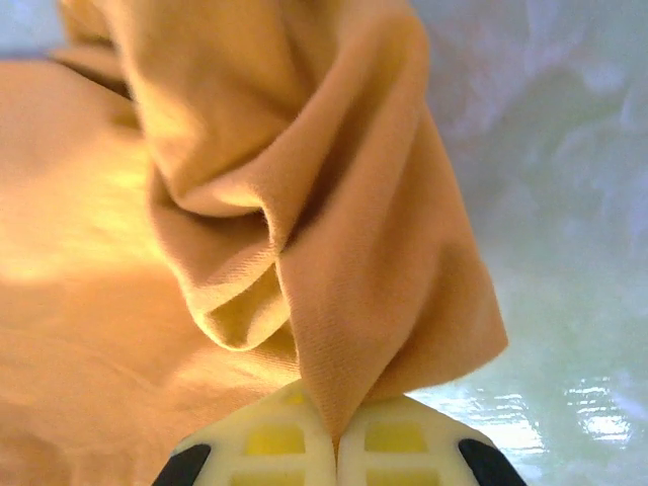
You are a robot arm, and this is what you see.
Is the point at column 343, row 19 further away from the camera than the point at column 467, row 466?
Yes
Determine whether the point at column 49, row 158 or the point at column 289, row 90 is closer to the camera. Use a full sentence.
Weighing the point at column 49, row 158 against the point at column 289, row 90 for camera distance, the nearer is the point at column 289, row 90.
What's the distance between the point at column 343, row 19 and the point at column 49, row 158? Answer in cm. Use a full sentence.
Going straight from the point at column 343, row 19 to the point at column 49, row 158 covers 15.9cm.
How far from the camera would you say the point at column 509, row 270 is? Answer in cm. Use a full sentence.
The camera is separated from the point at column 509, row 270 by 15.4cm.
